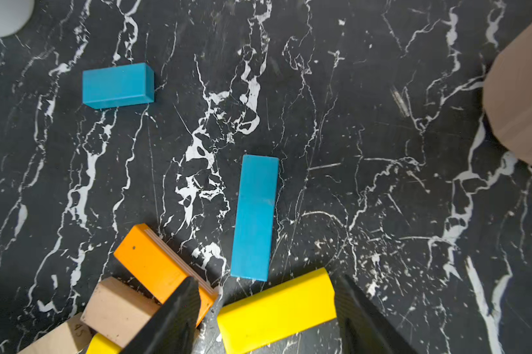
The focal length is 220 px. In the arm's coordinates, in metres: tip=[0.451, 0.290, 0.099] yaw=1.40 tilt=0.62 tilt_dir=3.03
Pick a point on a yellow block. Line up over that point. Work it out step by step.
Yellow block: at (295, 306)
Where the gripper would land: (274, 244)
Gap right in the picture ≈ 0.017 m
Gap up in the picture ≈ -0.039 m
Picture right, in the arm's axes = (cos(yaw), sin(yaw)) = (cos(1.40), sin(1.40)) = (0.170, 0.985)
Picture up, in the arm's axes = (-sin(yaw), cos(yaw)) = (-0.985, 0.170)
Move = gap right * picture right + gap up * picture up = 0.017 * (0.170, 0.985) + (-0.039) * (-0.985, 0.170) = (0.041, 0.010) m
Goal = tip + move = (0.451, 0.290) + (0.041, 0.010) = (0.492, 0.300) m
Distance to move = sqrt(0.041^2 + 0.010^2) = 0.042 m
Lined up before the move (within 0.02 m)? 0.042 >= 0.02, so no
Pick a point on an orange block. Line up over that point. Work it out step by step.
Orange block: at (146, 256)
Where the gripper would land: (274, 244)
Gap right in the picture ≈ -0.102 m
Gap up in the picture ≈ -0.007 m
Picture right, in the arm's axes = (cos(yaw), sin(yaw)) = (cos(1.40), sin(1.40)) = (0.170, 0.985)
Picture up, in the arm's axes = (-sin(yaw), cos(yaw)) = (-0.985, 0.170)
Move = gap right * picture right + gap up * picture up = -0.102 * (0.170, 0.985) + (-0.007) * (-0.985, 0.170) = (-0.010, -0.102) m
Goal = tip + move = (0.451, 0.290) + (-0.010, -0.102) = (0.441, 0.188) m
Distance to move = sqrt((-0.010)^2 + (-0.102)^2) = 0.102 m
Lined up before the move (within 0.02 m)? 0.102 >= 0.02, so no
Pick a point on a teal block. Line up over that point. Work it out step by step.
Teal block: at (120, 85)
Where the gripper would land: (274, 244)
Gap right in the picture ≈ -0.135 m
Gap up in the picture ≈ 0.127 m
Picture right, in the arm's axes = (cos(yaw), sin(yaw)) = (cos(1.40), sin(1.40)) = (0.170, 0.985)
Picture up, in the arm's axes = (-sin(yaw), cos(yaw)) = (-0.985, 0.170)
Move = gap right * picture right + gap up * picture up = -0.135 * (0.170, 0.985) + 0.127 * (-0.985, 0.170) = (-0.148, -0.111) m
Goal = tip + move = (0.451, 0.290) + (-0.148, -0.111) = (0.303, 0.179) m
Distance to move = sqrt((-0.148)^2 + (-0.111)^2) = 0.185 m
Lined up before the move (within 0.02 m)? 0.185 >= 0.02, so no
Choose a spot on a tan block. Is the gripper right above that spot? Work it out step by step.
Tan block: at (118, 311)
Where the gripper would land: (274, 244)
Gap right in the picture ≈ -0.122 m
Gap up in the picture ≈ -0.047 m
Picture right, in the arm's axes = (cos(yaw), sin(yaw)) = (cos(1.40), sin(1.40)) = (0.170, 0.985)
Picture up, in the arm's axes = (-sin(yaw), cos(yaw)) = (-0.985, 0.170)
Move = gap right * picture right + gap up * picture up = -0.122 * (0.170, 0.985) + (-0.047) * (-0.985, 0.170) = (0.026, -0.128) m
Goal = tip + move = (0.451, 0.290) + (0.026, -0.128) = (0.477, 0.162) m
Distance to move = sqrt(0.026^2 + (-0.128)^2) = 0.131 m
Lined up (within 0.02 m)? 0.131 >= 0.02, so no
